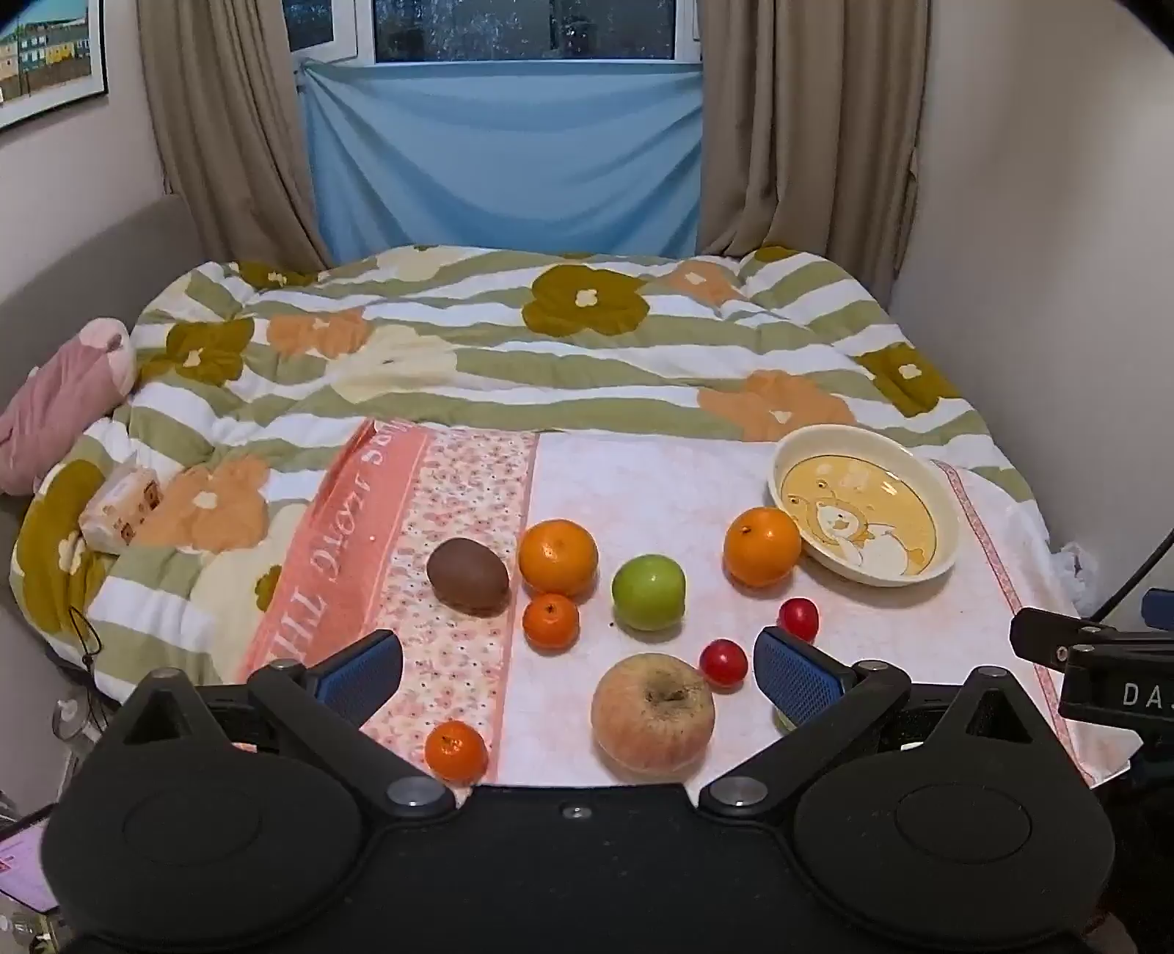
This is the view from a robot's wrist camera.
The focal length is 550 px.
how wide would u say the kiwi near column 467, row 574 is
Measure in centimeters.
Approx. 6.5 cm
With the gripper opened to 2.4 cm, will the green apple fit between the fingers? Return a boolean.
False
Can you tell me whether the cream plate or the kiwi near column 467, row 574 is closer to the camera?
The kiwi
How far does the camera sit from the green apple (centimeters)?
Approx. 36.2 cm
